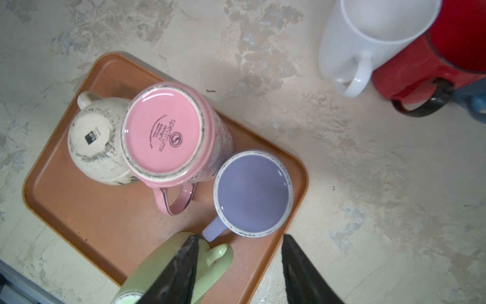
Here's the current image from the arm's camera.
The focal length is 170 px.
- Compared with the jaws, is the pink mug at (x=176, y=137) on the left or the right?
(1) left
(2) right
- 1
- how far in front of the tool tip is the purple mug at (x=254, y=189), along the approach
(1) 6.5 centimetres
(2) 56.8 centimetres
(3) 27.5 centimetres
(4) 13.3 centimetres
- 1
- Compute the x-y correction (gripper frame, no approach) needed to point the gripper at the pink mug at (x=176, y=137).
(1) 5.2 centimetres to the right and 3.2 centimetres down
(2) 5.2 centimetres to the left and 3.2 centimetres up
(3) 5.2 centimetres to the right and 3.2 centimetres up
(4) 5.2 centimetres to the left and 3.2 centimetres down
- 2
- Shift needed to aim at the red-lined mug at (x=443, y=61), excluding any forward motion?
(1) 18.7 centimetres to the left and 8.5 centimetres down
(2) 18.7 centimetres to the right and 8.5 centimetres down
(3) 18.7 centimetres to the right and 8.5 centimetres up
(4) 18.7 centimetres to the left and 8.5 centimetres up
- 3
